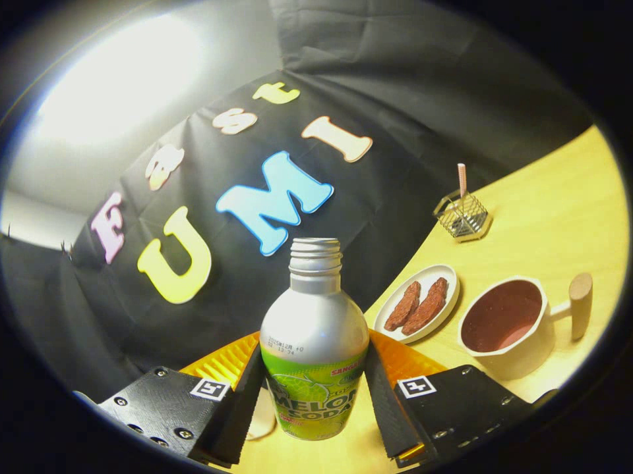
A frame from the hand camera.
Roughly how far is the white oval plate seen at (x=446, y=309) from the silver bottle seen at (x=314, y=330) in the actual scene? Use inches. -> Around 10.1 in.
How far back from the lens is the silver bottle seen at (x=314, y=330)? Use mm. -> Around 94 mm.
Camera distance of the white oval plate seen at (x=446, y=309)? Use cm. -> The depth is 25.5 cm.
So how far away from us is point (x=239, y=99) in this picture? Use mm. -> Looks like 880 mm.
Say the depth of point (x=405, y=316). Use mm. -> I'd say 303 mm.
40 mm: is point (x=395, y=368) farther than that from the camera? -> yep
